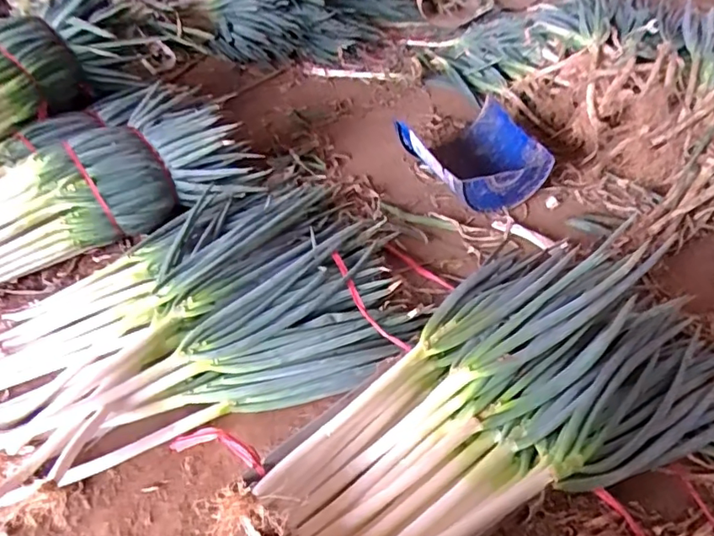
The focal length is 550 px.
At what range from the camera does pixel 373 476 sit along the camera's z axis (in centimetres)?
83.6

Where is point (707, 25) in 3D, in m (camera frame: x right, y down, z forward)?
(1.294, -0.893, 2.047)

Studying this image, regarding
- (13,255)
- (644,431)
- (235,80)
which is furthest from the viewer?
(235,80)

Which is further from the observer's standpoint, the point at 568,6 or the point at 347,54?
the point at 347,54

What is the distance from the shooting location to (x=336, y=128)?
2160mm

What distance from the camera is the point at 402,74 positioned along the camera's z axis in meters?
2.432

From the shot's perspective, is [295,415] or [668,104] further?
[668,104]

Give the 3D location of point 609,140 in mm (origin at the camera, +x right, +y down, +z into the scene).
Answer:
(797, -403, 1753)

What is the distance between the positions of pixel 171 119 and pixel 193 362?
0.778 m

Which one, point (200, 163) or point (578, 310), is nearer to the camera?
point (578, 310)

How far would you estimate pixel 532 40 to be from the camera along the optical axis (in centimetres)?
226.5

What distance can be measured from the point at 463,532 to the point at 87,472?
64.8cm

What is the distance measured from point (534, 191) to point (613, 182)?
0.270 meters

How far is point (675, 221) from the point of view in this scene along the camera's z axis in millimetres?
1414

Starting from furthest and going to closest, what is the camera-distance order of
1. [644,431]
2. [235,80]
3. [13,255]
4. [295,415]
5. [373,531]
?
[235,80] > [13,255] > [295,415] > [644,431] > [373,531]

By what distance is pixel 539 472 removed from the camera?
2.512 feet

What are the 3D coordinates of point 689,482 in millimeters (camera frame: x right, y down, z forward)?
(534, 344, 891)

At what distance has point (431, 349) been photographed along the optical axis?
0.919 m

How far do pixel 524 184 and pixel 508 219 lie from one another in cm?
11.4

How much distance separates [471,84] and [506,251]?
48.88 inches

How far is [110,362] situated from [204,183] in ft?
1.863

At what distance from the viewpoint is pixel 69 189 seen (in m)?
1.337

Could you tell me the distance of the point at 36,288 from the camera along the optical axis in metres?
1.370
